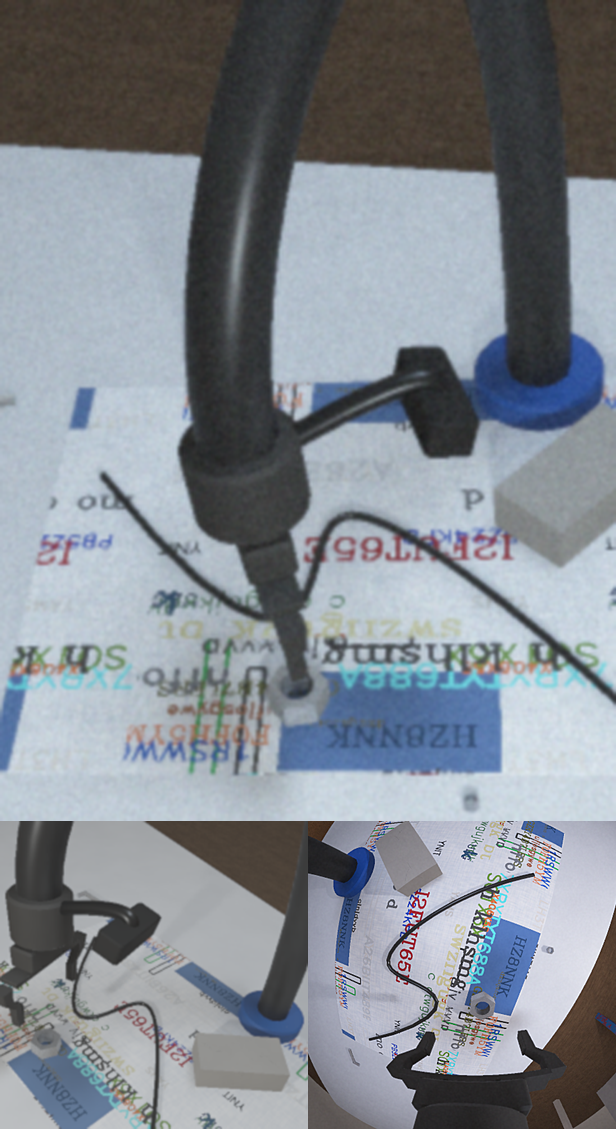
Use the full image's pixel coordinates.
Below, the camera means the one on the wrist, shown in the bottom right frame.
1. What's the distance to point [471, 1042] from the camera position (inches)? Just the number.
9.1
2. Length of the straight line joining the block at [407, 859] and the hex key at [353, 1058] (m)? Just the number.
0.434
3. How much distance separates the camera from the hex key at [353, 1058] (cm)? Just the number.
27.9
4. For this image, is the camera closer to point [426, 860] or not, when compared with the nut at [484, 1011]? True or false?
True
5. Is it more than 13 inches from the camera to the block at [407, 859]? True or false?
False
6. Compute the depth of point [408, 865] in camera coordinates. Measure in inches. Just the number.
5.6
